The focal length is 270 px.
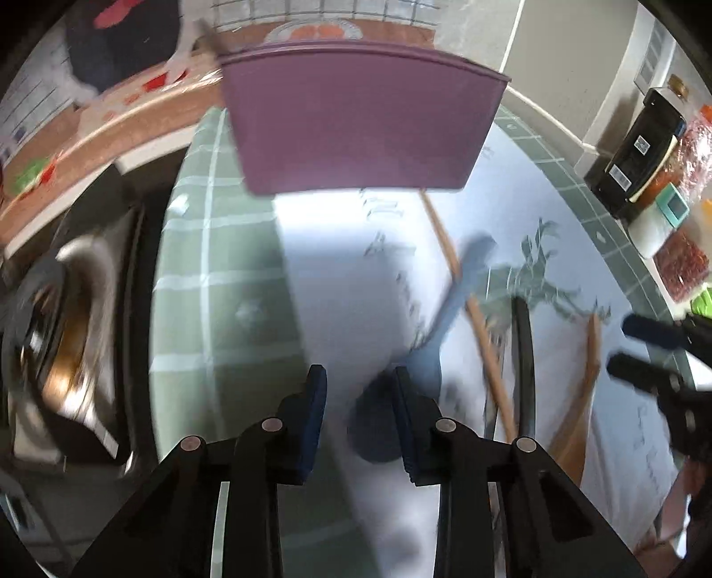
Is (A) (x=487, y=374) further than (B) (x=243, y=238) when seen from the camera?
No

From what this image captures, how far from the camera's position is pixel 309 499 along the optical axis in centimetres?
9.8

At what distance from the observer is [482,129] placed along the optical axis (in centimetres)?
15.3

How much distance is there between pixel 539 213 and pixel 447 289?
5.95 inches

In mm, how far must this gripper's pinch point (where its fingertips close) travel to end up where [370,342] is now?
19

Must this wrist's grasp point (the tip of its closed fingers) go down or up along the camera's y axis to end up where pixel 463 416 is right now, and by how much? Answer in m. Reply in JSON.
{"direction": "down", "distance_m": 0.025}

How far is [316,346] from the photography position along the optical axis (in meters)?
0.137

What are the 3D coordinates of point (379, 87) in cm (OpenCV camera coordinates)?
(1.3, -12.2, 12.2)

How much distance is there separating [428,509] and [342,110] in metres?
0.219

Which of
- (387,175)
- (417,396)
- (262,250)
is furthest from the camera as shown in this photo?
(387,175)

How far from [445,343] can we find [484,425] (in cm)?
5.1

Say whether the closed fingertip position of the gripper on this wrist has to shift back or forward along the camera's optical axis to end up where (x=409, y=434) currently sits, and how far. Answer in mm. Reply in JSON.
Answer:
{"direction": "back", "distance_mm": 55}

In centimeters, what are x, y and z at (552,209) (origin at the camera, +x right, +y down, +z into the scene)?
(20.2, -9.5, 21.8)

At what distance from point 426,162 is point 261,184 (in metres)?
0.119

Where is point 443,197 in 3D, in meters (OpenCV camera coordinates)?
(0.070, -0.083, 0.202)

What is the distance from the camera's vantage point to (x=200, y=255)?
0.145 meters

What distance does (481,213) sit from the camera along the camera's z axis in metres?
0.199

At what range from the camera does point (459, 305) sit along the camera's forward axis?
0.514ft

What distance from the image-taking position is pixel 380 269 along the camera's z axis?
164 millimetres

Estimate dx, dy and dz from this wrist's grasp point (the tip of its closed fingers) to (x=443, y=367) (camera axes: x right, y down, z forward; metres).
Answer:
(0.046, 0.000, 0.007)

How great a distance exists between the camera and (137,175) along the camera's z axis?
190mm

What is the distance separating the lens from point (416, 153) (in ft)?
0.554

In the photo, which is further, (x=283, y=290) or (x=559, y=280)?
(x=559, y=280)

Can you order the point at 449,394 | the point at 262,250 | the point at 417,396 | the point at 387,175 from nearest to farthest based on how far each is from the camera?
the point at 417,396 → the point at 449,394 → the point at 262,250 → the point at 387,175

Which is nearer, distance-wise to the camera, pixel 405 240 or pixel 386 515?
pixel 386 515

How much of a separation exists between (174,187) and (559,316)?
30.7 centimetres

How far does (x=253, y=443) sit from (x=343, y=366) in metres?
0.071
